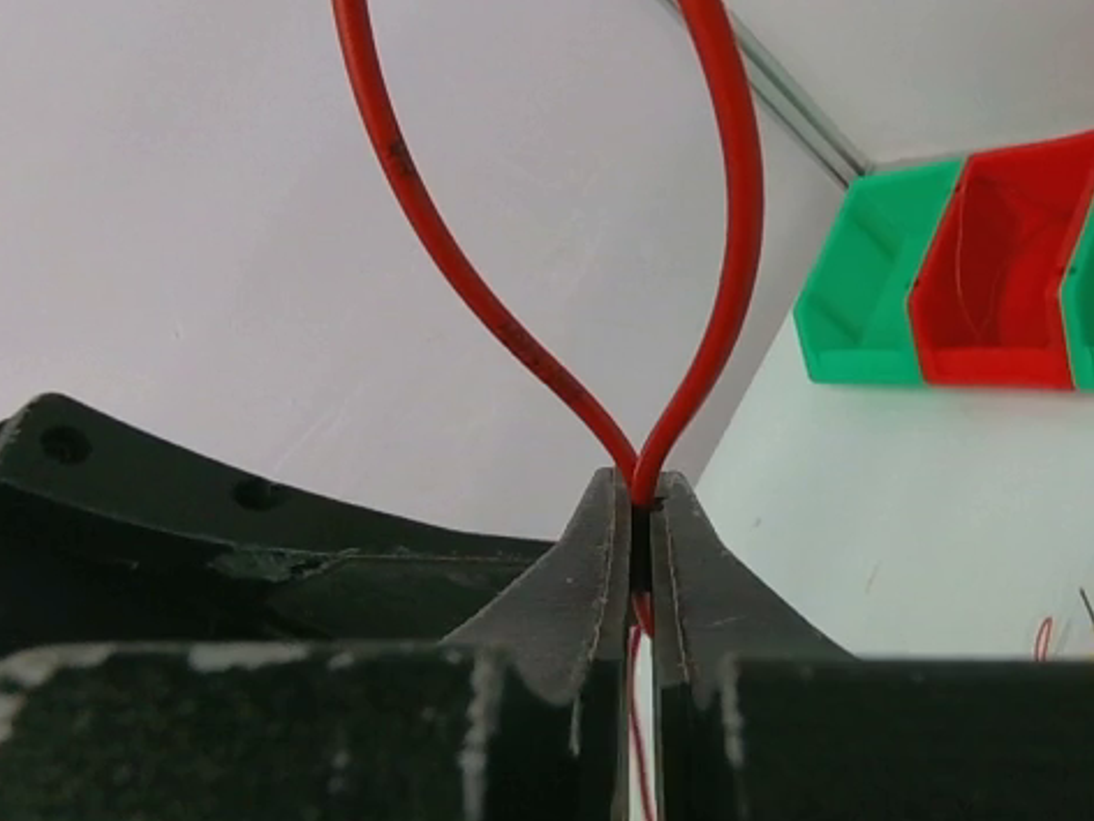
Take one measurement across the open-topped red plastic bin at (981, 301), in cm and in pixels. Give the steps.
Physical size ≈ 18.2 cm
Edges: (983, 385), (1023, 145)
Size in the image = √((1023 - 983)² + (385 - 145)²) = 243 px
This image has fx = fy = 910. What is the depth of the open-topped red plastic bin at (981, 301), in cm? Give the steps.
Distance = focal length × physical size / size in the image = 910 × 18.2 / 243 = 68.2 cm
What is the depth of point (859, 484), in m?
0.71
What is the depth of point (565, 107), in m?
0.80
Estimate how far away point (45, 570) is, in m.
0.16
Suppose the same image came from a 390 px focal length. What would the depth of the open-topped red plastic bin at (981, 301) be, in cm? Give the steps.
Distance = focal length × physical size / size in the image = 390 × 18.2 / 243 = 29.2 cm
